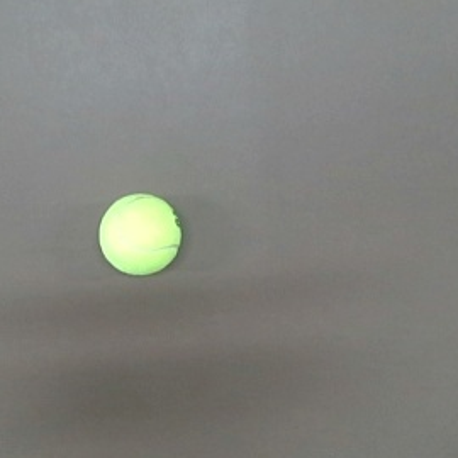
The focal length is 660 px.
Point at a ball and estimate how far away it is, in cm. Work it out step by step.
Pixel: (139, 234)
Opposite edges: (99, 234), (182, 234)
Size in the image = 182 - 99 = 83 px
Physical size: about 6.7 cm
Distance = focal length * physical size / size in the image = 660 * 6.7 / 83 = 53.3 cm
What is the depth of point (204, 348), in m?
0.577
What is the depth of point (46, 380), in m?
0.583
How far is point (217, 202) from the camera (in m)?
0.560
